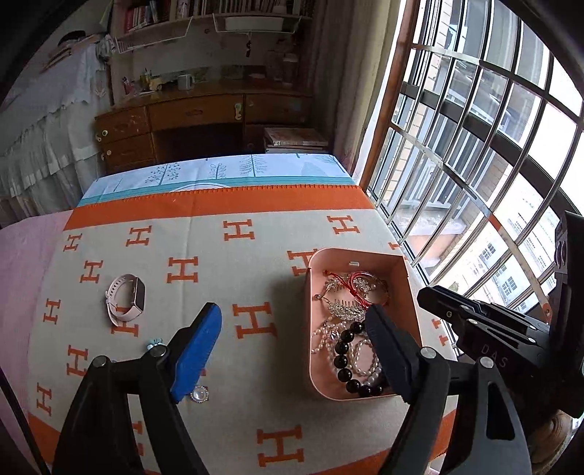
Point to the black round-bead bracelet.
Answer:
(345, 360)

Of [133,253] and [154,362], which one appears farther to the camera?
[133,253]

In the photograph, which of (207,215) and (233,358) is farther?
(207,215)

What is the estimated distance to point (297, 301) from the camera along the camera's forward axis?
0.275 metres

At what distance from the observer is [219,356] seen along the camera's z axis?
21.8 centimetres

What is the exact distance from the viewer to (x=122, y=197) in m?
0.373

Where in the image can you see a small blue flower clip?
[153,344]

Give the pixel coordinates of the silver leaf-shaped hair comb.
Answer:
(343, 309)

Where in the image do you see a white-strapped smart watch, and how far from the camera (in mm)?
(126, 298), 240 mm

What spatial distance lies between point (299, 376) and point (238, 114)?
3.623 feet

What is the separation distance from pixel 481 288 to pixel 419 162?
488 millimetres

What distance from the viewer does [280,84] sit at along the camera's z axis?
1.042 meters

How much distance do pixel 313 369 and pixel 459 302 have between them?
0.162m

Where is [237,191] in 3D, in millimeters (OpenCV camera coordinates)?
(-101, -106, 407)

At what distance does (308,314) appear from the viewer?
0.228 m

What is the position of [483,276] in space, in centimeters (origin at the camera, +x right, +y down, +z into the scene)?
(54.1, 8.0, 45.5)

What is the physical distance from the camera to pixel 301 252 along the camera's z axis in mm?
328

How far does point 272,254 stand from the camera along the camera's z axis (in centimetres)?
31.8

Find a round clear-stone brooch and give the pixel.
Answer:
[200, 395]

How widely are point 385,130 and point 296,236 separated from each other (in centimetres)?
79.9

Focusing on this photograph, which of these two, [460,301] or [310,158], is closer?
[460,301]

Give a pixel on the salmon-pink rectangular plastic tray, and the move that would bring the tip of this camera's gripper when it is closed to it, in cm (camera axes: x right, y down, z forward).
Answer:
(409, 292), offset (14.6, 2.0, 11.5)

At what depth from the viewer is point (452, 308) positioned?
0.131m
